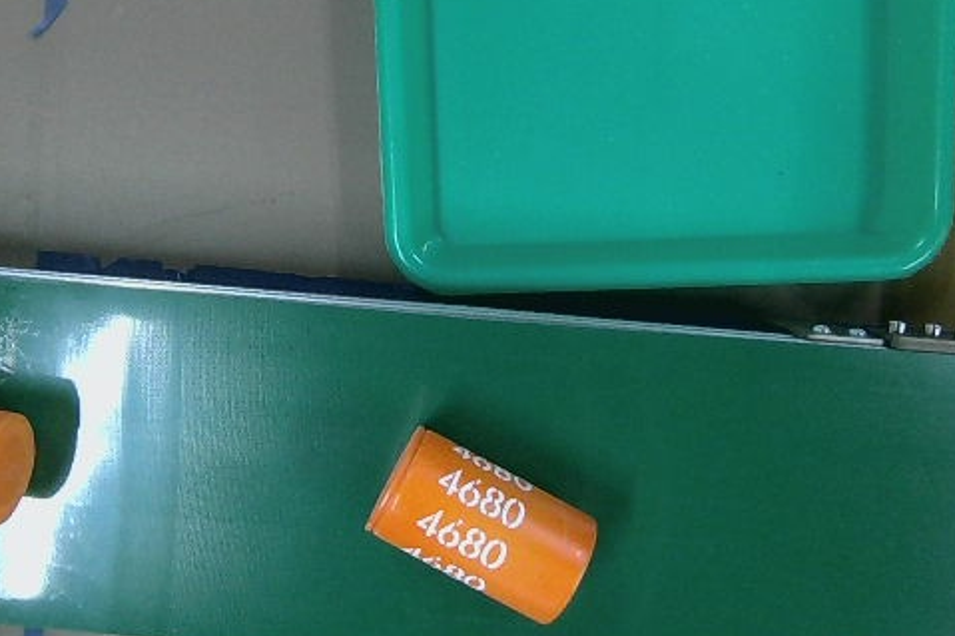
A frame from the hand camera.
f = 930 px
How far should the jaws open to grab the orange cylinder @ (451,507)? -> 47 millimetres.
